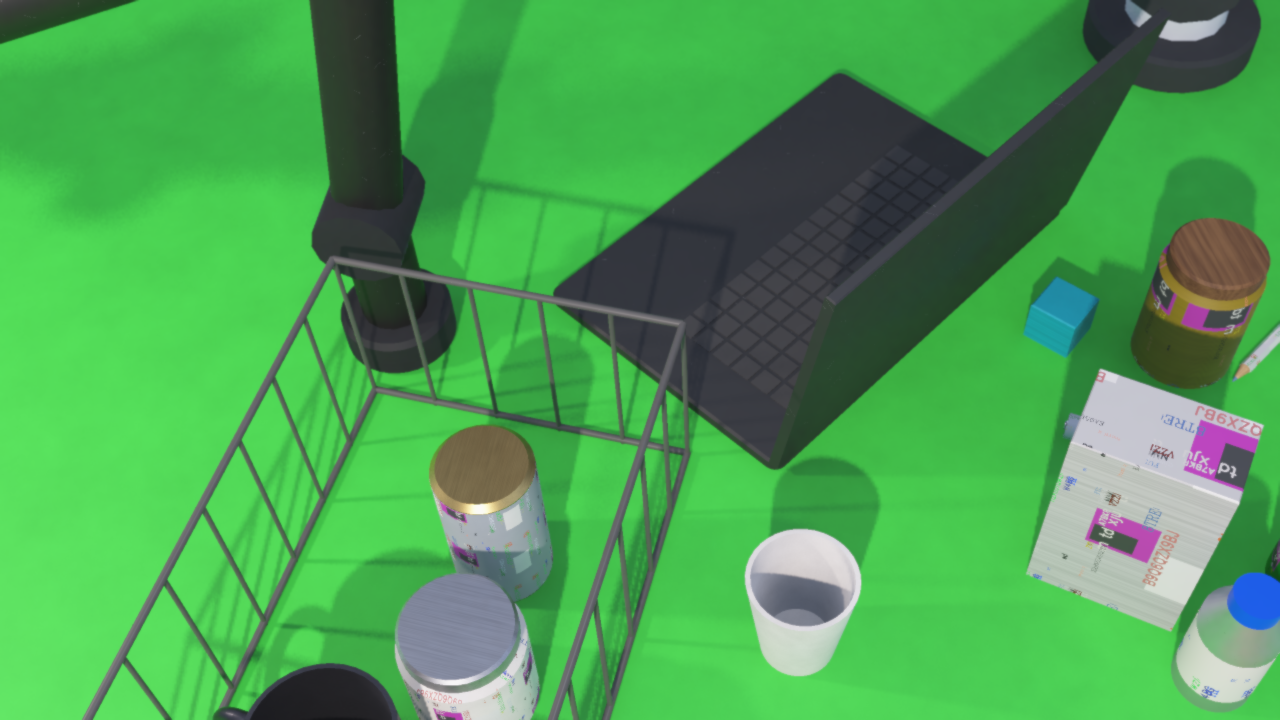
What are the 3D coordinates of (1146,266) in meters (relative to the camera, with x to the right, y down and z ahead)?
(0.392, -0.072, 1.113)

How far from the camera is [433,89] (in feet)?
4.184

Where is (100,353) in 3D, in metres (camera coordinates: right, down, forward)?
(-0.415, -0.005, 1.108)

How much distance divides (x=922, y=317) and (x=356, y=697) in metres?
0.468

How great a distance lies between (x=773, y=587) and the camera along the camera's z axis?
919mm

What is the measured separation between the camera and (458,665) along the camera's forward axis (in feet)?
2.717

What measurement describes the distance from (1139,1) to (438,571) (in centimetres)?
73.3

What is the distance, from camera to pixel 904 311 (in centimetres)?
96.7

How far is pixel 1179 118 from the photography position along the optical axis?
47.66 inches

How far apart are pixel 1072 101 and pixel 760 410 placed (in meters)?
0.299

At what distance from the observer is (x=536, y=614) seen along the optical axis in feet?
3.130

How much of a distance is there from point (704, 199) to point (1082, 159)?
0.292 m

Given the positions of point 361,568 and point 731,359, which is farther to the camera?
point 731,359

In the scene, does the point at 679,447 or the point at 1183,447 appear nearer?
the point at 1183,447

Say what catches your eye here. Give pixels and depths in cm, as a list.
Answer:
- jar [1200,303]: 96.6 cm
- can [493,507]: 86.5 cm

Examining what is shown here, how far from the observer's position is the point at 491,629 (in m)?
0.841

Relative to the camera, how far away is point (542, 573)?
3.128ft

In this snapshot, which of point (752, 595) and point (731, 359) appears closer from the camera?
point (752, 595)
